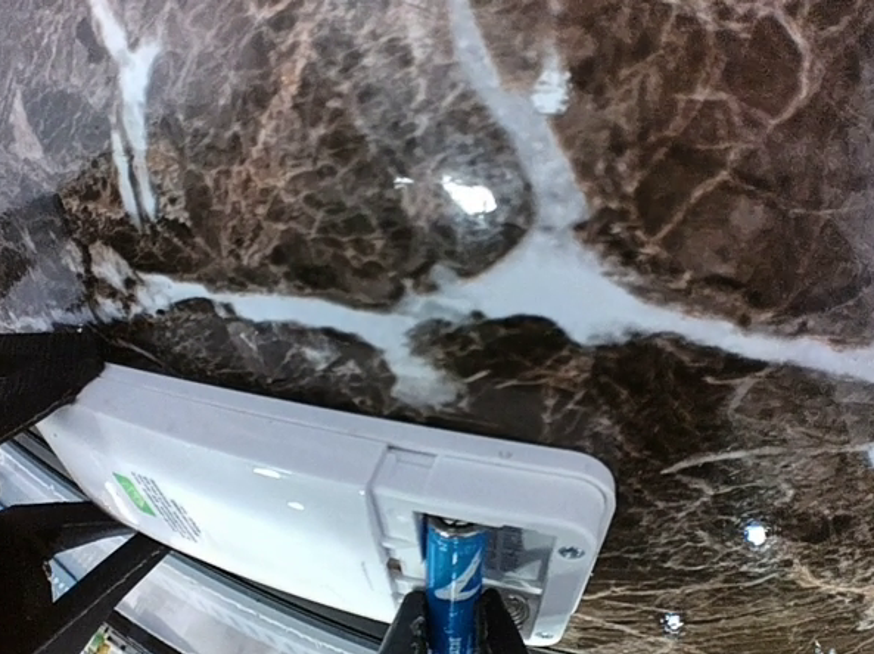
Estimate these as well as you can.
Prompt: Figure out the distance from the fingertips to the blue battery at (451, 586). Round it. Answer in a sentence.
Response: The blue battery at (451, 586) lies roughly 0.02 metres from the fingertips.

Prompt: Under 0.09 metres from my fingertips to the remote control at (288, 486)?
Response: Yes

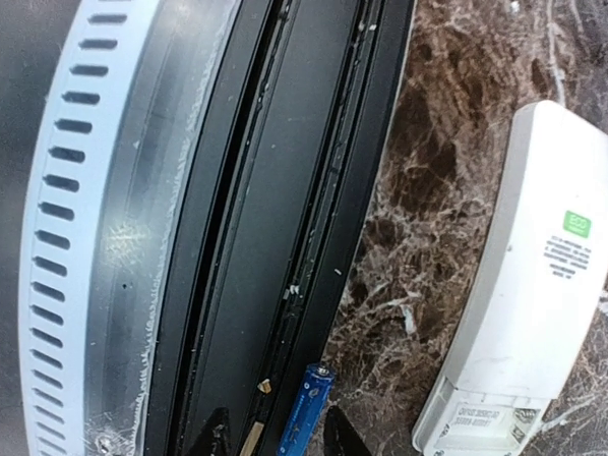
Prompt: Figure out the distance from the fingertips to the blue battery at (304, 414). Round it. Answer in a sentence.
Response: The blue battery at (304, 414) lies roughly 0.02 metres from the fingertips.

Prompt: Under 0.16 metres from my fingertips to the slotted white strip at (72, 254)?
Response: Yes

